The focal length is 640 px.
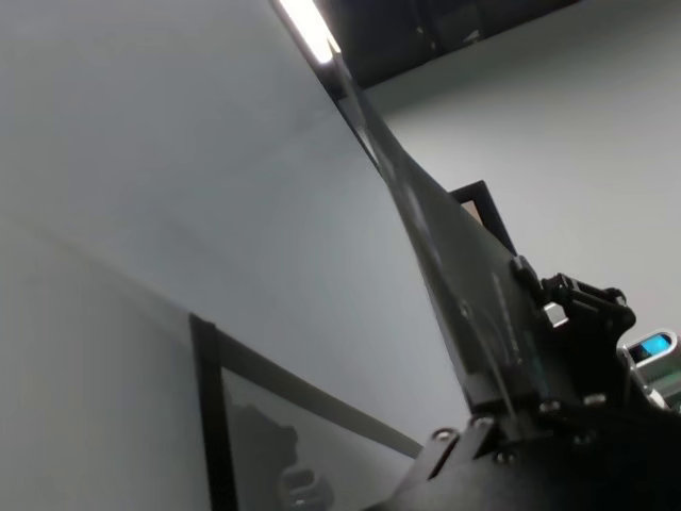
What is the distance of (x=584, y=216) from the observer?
2033 millimetres

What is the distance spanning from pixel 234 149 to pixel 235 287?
0.349ft

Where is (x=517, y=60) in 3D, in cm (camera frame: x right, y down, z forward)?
(61.9, -75.8, 236.3)

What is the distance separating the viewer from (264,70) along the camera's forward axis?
49.8 cm

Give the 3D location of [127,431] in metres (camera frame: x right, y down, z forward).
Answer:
(-0.061, 0.046, 0.179)

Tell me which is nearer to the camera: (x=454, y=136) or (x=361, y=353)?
(x=361, y=353)

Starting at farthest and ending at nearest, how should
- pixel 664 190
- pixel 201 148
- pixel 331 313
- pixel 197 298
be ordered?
pixel 664 190 → pixel 331 313 → pixel 201 148 → pixel 197 298

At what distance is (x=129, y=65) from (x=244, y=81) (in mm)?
166

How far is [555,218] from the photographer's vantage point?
6.769 feet

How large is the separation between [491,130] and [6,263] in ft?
7.36

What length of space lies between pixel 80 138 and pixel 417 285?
0.67 m

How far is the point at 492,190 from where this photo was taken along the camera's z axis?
2.17 metres

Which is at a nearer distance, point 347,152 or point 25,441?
point 25,441

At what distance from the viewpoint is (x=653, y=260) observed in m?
1.91

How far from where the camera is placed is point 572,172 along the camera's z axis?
2102mm

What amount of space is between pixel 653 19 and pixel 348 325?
2248 mm

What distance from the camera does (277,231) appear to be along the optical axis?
37.0 cm

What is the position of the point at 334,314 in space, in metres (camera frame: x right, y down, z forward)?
(-0.009, 0.031, 0.417)

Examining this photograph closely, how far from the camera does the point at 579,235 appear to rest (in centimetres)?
201.6

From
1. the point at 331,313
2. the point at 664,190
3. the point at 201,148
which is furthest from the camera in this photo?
the point at 664,190

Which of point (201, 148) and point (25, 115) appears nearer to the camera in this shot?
point (25, 115)

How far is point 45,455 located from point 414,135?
90.57 inches

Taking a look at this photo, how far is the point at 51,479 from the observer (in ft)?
0.49
